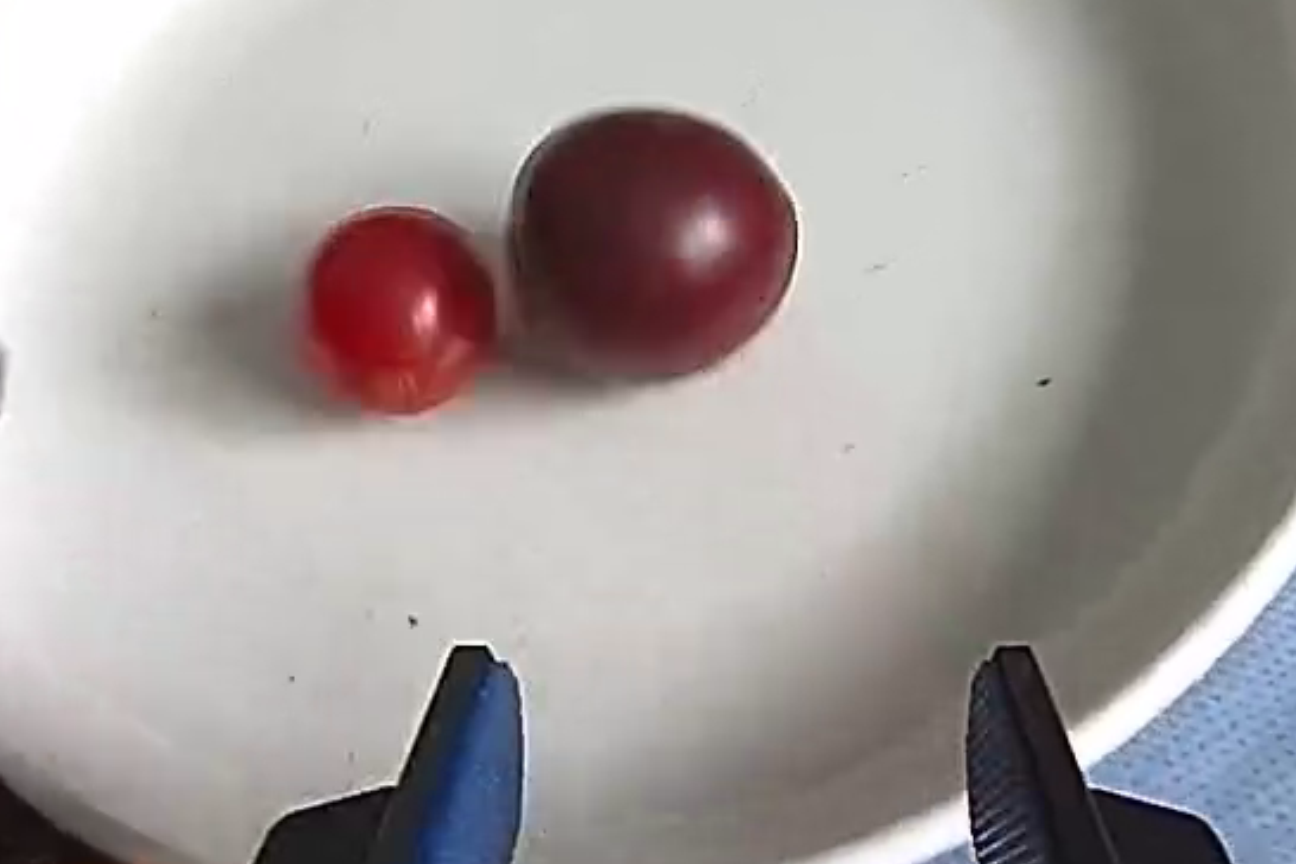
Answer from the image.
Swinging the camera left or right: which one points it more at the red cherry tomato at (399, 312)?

left

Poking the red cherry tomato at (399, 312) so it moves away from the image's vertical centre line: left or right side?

right

